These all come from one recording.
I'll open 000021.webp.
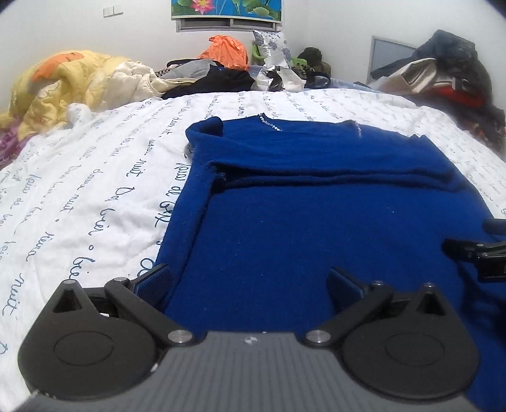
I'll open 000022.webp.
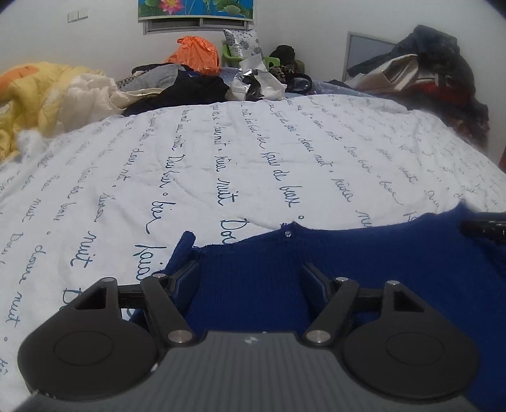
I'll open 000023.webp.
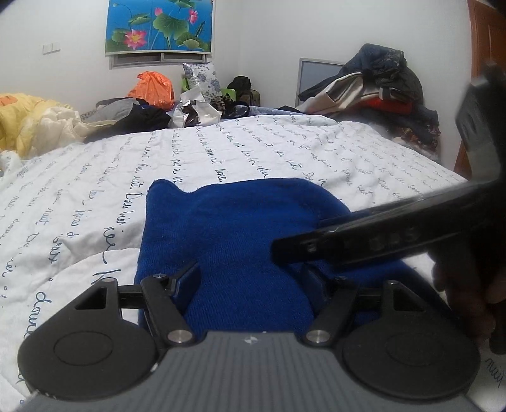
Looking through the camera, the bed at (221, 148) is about 484 mm away.
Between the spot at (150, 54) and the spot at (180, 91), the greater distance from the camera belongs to the spot at (180, 91).
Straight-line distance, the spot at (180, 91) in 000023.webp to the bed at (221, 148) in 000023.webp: 2211 mm.
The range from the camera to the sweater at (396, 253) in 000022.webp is 164 mm.
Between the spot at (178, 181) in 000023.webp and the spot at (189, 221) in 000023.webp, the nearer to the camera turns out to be the spot at (189, 221) in 000023.webp.
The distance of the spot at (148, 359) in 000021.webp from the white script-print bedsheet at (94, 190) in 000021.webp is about 249 mm.
